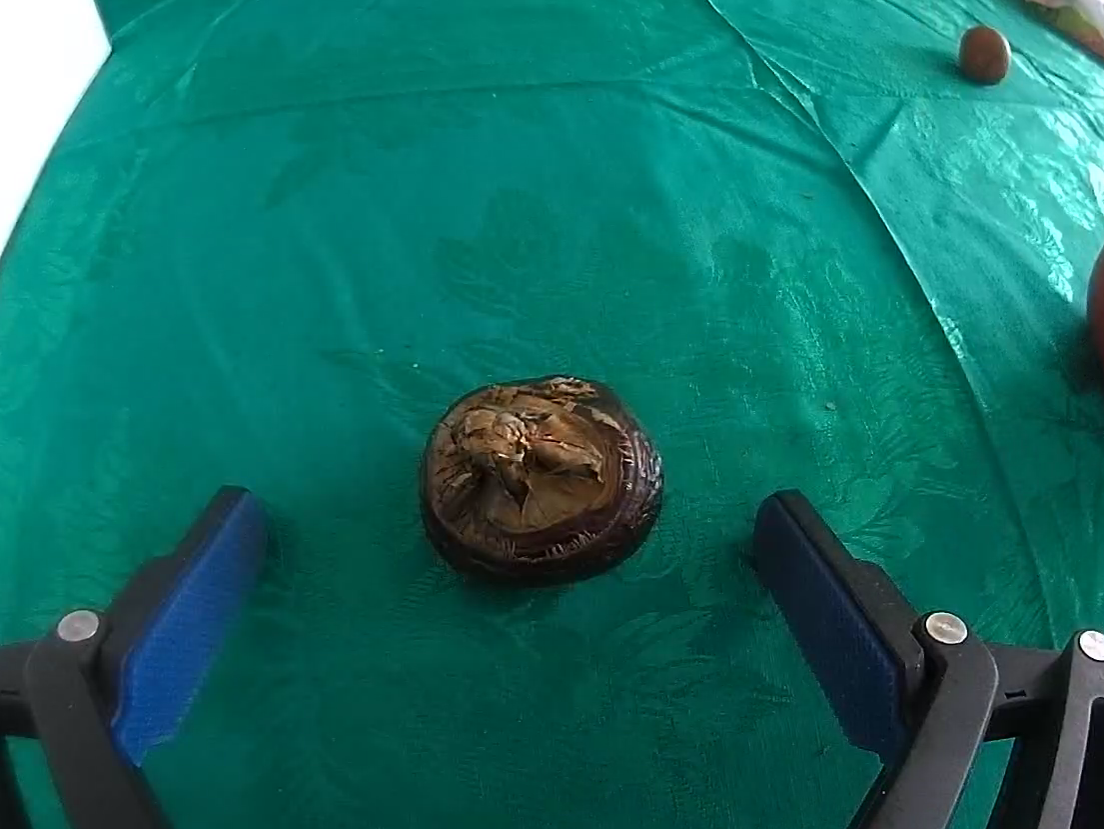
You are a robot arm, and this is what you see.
Which way must the dark brown wrinkled fruit near (543, 480) move to reach the small round brown fruit near (984, 55), left or right?

right

Judging by depth from the camera, is the small round brown fruit near (984, 55) farther or closer than the dark brown wrinkled fruit near (543, 480)?

farther

Direction in the image for moving the dark brown wrinkled fruit near (543, 480) to the small round brown fruit near (984, 55)? Answer up or down.

up

Does the dark brown wrinkled fruit near (543, 480) have a width below 20 mm? Yes or no?

No.

